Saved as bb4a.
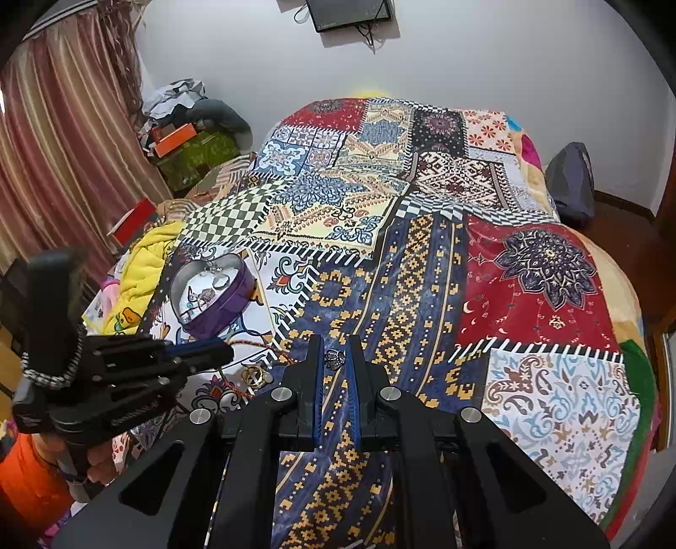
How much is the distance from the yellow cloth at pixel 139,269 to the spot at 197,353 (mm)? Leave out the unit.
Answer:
454
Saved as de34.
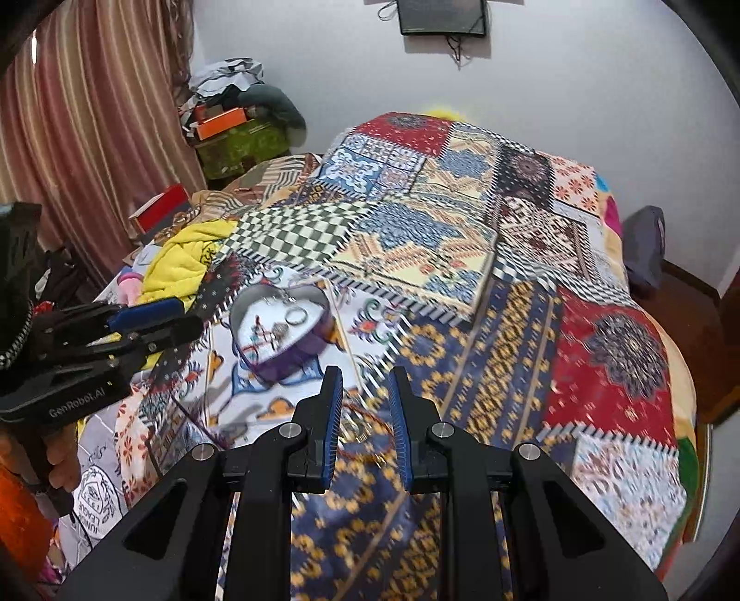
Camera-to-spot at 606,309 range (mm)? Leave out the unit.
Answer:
230
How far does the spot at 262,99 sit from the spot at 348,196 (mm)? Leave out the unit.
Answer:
1228
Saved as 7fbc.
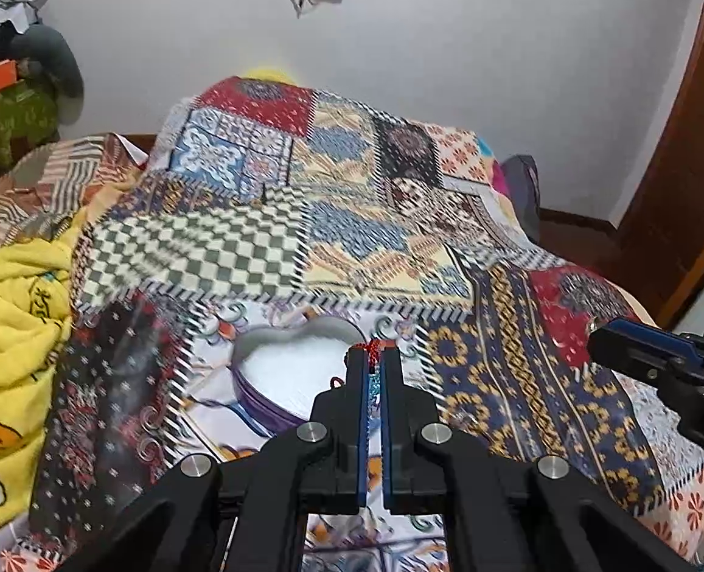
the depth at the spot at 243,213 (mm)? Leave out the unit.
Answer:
377
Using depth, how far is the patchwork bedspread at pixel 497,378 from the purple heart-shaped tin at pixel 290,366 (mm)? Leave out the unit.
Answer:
182
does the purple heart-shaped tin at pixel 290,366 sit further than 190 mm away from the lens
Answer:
yes
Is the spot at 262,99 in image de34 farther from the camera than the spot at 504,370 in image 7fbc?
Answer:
yes
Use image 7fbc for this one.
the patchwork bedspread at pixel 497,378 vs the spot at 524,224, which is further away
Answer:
spot at 524,224
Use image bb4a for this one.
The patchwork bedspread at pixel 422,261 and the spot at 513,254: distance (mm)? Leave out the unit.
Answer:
94
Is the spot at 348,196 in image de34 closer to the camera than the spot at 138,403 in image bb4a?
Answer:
no
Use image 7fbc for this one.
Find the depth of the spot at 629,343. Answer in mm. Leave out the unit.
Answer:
117
